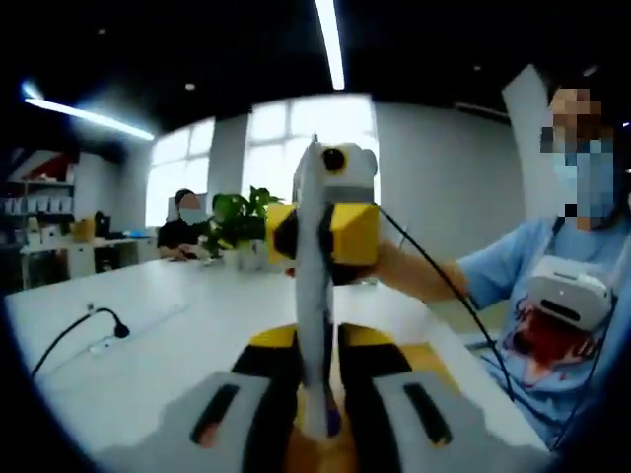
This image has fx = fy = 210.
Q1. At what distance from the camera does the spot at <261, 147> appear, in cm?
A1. 265.6 cm

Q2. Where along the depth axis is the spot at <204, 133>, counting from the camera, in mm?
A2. 2834 mm

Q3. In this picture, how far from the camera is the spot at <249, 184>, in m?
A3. 2.702 m

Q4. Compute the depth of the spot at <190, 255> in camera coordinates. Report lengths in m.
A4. 1.023 m

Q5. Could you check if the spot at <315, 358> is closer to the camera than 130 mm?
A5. yes

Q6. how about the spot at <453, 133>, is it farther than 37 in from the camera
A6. yes

